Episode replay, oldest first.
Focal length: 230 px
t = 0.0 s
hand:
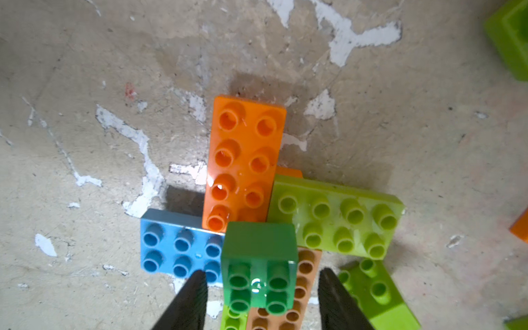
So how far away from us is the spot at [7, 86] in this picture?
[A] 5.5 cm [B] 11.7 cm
[B]
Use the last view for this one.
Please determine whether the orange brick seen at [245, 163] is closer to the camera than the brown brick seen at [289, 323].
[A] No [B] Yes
[B]
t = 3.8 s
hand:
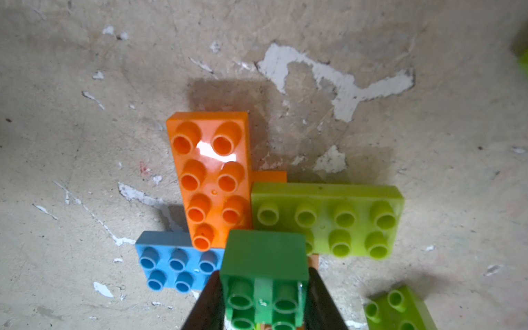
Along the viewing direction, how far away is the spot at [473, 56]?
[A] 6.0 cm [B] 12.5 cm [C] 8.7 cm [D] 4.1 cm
[C]
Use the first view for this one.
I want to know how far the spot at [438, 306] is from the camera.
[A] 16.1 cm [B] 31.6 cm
[A]
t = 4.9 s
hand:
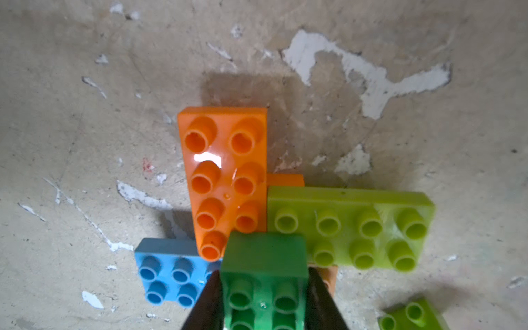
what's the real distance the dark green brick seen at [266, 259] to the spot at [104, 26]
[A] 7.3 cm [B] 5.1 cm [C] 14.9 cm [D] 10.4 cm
[D]
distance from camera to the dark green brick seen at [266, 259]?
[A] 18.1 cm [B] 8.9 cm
[B]
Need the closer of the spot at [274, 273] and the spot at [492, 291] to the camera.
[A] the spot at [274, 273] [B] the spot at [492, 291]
[A]
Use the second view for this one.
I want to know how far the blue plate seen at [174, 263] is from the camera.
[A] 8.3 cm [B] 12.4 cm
[B]
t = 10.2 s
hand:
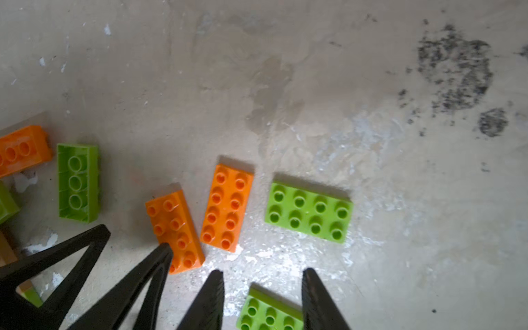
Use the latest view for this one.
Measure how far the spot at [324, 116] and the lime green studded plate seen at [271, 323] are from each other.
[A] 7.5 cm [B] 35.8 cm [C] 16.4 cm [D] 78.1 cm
[C]
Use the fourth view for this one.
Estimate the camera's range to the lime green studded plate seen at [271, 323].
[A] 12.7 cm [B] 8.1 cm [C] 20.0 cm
[C]
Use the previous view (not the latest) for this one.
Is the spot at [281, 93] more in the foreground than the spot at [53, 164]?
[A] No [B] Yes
[B]
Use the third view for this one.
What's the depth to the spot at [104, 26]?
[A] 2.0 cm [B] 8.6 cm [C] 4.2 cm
[B]
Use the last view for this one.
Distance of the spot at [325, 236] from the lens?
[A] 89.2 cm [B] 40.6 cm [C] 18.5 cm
[C]
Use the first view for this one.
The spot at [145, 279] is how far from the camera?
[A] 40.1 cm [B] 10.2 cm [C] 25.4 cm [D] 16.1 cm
[D]
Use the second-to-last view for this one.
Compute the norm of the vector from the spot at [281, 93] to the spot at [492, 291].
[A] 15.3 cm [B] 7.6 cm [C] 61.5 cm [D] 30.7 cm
[A]
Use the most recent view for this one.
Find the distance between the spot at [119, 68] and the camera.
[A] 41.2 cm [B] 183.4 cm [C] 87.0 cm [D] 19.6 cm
[D]
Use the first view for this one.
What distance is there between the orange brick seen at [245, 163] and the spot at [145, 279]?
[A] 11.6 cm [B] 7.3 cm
[A]
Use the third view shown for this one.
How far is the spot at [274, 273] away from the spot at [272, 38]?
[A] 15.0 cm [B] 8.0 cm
[B]
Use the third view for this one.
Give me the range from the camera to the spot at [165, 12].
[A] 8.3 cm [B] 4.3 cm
[A]
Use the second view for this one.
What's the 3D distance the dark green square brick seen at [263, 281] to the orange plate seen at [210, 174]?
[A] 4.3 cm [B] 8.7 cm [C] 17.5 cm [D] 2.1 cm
[A]
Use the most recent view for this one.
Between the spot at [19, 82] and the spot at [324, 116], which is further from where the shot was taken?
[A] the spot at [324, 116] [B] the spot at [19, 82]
[B]
